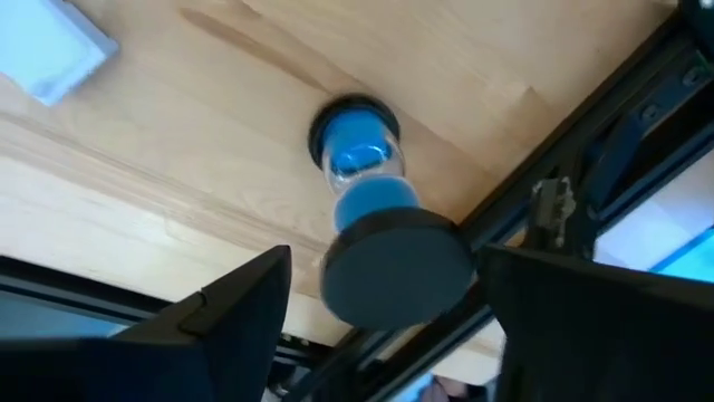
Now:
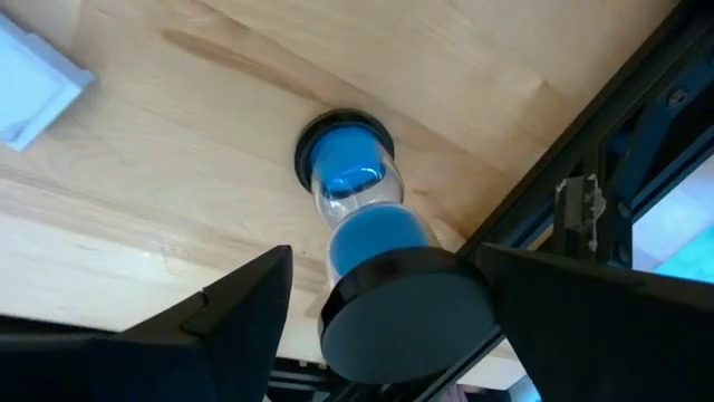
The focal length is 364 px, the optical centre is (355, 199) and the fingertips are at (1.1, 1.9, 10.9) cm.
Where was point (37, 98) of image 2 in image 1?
[66, 59]
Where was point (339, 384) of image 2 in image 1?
[320, 361]
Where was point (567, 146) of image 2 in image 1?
[548, 152]
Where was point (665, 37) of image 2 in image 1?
[650, 51]
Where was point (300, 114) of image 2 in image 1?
[309, 101]
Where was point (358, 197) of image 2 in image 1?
[363, 174]
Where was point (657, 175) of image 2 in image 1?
[629, 187]
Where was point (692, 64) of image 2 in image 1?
[666, 80]
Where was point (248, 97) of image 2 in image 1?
[259, 79]
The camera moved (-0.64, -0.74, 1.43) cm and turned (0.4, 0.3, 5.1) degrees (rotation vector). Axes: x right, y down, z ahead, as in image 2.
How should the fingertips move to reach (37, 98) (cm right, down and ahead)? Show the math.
Match in image 1: (66, 59)
Lens distortion: small, but the parallax is too slight for a reliable depth
Estimated depth ≈ 11.9 cm
Right of the camera ≈ -10.6 cm
Down from the camera ≈ -3.3 cm
From the fingertips = (right, down, depth) - fingertips = (-10.6, -3.3, 11.9) - (1.1, 1.9, 10.9) = (-11.7, -5.2, 1.0) cm
Would closing now pinch that exact spot? no
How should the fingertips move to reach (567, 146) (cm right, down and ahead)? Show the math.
Match in image 1: (548, 152)
Lens distortion: small
Corrected for the turn = (548, 152) rotated by (-0.4, -0.3, -5.1) degrees = (541, 138)
Parallax in x = 541 - 567 = -26 px
Pixels from centre = 541 - 355 = 186 px
Depth = (focal length · move right - pixels from centre · move ahead) / parallax = (364 · (-0.64) - 186 · 1.43) / (-26) = (-232.96 - 265.98) / (-26) = -498.94 / (-26) = 19.2 cm
Right of the camera = (x - centre x) · depth / focal length = (567 - 355) · 19.2 / 364 = 11.2 cm
Down from the camera = (y - centre y) · depth / focal length = (146 - 199) · 19.2 / 364 = -2.8 cm
From the fingertips = (right, down, depth) - fingertips = (11.2, -2.8, 19.2) - (1.1, 1.9, 10.9) = (10.1, -4.7, 8.3) cm
Would closing now pinch that exact spot? no
